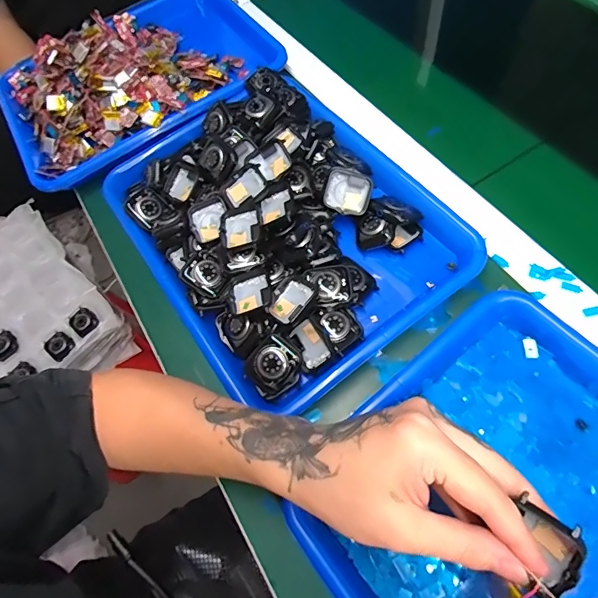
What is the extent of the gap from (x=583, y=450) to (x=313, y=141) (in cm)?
34.5

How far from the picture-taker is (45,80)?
0.50 meters

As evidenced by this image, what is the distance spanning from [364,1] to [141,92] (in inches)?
19.89

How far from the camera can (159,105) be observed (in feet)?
1.56

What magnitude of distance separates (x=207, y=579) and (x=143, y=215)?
1.120ft

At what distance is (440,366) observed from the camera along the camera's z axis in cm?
33.9

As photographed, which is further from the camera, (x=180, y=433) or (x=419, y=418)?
(x=180, y=433)

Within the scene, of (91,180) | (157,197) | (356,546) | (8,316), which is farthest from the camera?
(8,316)

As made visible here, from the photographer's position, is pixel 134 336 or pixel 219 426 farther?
pixel 134 336

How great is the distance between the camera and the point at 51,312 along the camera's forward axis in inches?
26.01

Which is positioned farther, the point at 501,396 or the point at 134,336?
the point at 134,336

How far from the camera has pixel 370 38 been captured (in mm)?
819

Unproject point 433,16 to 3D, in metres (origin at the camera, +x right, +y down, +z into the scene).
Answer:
(0.267, -0.563, 0.826)

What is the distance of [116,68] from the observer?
482 millimetres

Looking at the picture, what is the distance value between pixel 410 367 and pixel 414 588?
0.474 feet

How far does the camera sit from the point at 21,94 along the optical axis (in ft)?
1.75

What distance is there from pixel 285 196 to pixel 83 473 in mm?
282

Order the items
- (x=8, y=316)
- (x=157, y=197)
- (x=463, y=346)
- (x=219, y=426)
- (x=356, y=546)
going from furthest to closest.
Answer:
(x=8, y=316) → (x=157, y=197) → (x=463, y=346) → (x=356, y=546) → (x=219, y=426)

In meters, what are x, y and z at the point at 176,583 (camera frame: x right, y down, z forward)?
(-0.105, 0.244, 0.377)

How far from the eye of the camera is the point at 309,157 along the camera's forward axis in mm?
436

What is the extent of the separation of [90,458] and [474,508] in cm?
27.3

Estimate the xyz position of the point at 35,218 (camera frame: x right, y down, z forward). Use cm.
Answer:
(-47.1, -14.5, 74.8)

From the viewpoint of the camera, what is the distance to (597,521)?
0.964 feet
